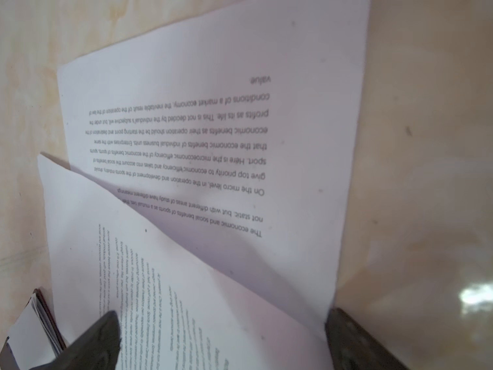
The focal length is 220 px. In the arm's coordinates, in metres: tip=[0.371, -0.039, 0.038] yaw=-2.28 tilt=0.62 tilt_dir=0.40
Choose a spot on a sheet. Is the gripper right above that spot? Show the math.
Sheet: at (210, 112)
Going straight down, the gripper lands at: (249, 287)
Offset right in the picture ≈ -0.022 m
Offset up in the picture ≈ 0.085 m
Picture right, in the arm's axes = (cos(yaw), sin(yaw)) = (cos(-2.28), sin(-2.28)) = (-0.651, -0.759)
Picture up, in the arm's axes = (-sin(yaw), cos(yaw)) = (0.759, -0.651)
Move = offset right × picture right + offset up × picture up = -0.022 × (-0.651, -0.759) + 0.085 × (0.759, -0.651) = (0.079, -0.039) m
New position = tip + move = (0.371, -0.039) + (0.079, -0.039) = (0.450, -0.078) m
Length of the move = √(0.079² + (-0.039)²) = 0.088 m
Lined up (within 0.02 m)? 0.088 ≥ 0.02, so no
